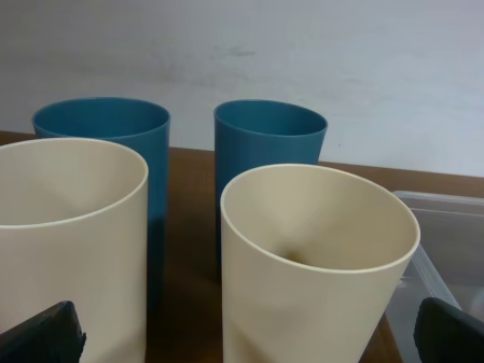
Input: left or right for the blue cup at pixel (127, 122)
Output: left
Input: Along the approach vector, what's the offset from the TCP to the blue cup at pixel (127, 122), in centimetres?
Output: about 21.2 centimetres
